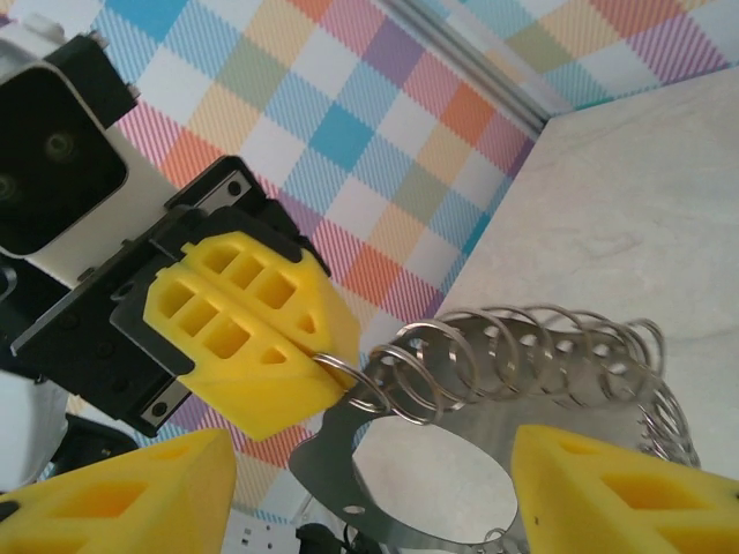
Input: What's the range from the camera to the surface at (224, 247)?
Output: 14.3 cm.
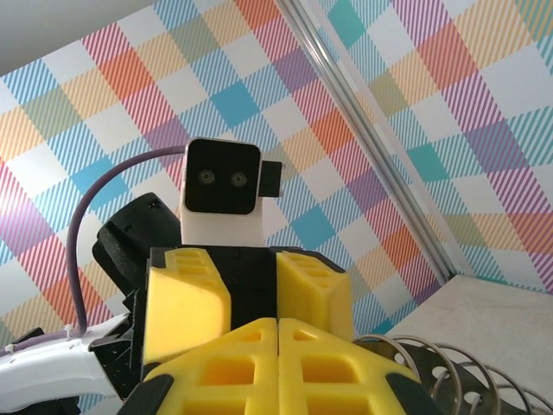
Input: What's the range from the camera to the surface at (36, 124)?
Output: 70.3 cm.
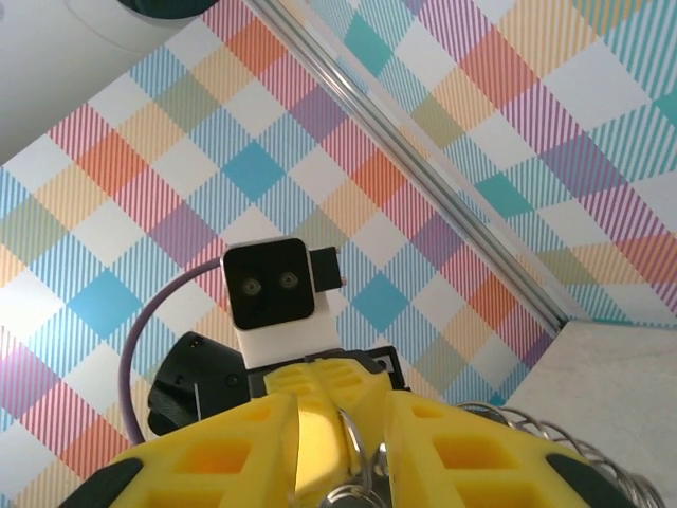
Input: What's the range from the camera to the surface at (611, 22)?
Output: 41.0 cm.
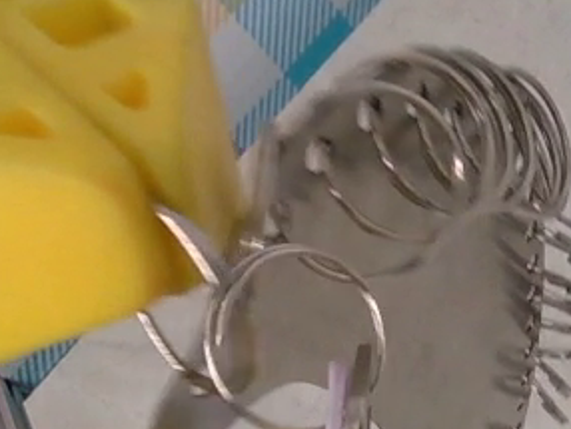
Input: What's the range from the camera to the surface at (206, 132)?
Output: 8.7 cm.
